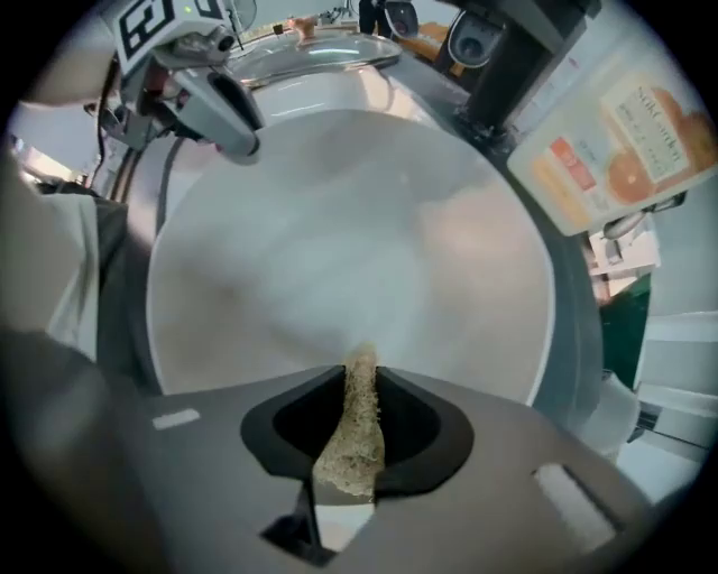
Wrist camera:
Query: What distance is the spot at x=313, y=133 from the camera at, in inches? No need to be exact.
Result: 5
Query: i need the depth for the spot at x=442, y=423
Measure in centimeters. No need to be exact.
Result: 5
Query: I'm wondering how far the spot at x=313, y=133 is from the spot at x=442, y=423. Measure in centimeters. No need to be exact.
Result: 24
